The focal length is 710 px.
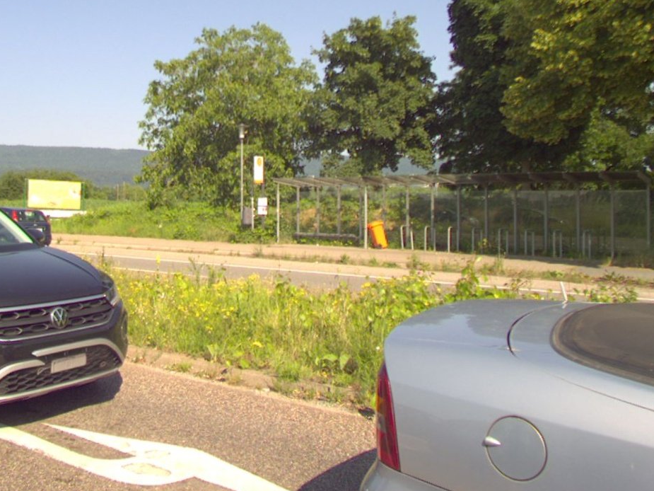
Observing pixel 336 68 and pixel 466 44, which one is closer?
pixel 466 44

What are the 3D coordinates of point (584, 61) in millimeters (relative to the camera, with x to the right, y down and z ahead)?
(6587, -4720, 19714)

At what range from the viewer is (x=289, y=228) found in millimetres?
29150

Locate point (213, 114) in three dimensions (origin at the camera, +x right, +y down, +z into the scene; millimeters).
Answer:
(-5243, -5875, 32122)

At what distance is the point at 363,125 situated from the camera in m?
32.0

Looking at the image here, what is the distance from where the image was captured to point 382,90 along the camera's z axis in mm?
32222

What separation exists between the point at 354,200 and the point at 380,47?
6807 millimetres

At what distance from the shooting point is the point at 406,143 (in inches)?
1328

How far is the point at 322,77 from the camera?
113ft

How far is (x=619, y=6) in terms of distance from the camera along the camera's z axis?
63.3ft

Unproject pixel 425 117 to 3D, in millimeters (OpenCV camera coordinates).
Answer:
(4455, -5807, 33903)

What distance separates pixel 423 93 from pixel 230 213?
393 inches

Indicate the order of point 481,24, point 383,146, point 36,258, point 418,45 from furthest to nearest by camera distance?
1. point 383,146
2. point 418,45
3. point 481,24
4. point 36,258

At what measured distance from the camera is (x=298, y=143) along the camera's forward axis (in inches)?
1526

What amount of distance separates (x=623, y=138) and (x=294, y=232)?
646 inches

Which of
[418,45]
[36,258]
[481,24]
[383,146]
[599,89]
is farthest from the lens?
[383,146]

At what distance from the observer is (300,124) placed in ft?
110

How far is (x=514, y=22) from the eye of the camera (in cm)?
2514

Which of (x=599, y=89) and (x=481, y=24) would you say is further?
(x=481, y=24)

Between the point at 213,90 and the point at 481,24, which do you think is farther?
the point at 213,90

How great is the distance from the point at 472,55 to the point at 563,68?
38.0 ft

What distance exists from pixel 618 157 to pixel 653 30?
1925 cm

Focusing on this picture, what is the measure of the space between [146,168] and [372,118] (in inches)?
464
